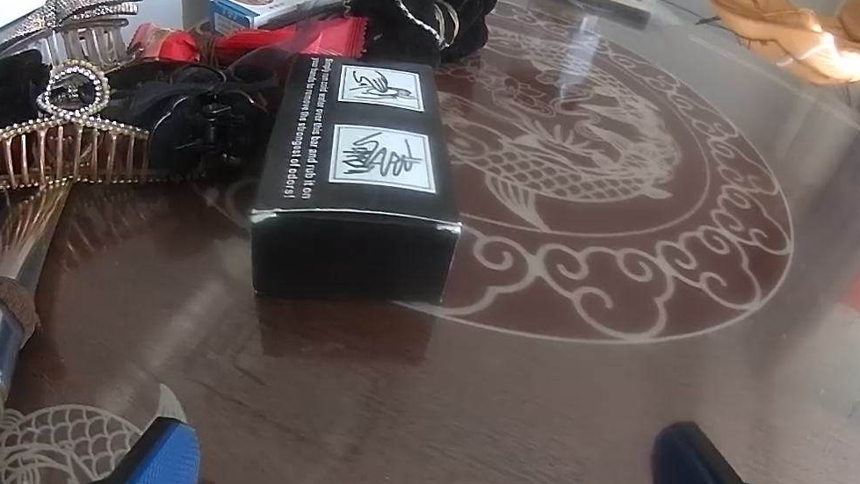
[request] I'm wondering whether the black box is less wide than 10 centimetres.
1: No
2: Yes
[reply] 2
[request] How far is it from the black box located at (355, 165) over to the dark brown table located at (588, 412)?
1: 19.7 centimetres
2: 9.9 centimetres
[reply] 2
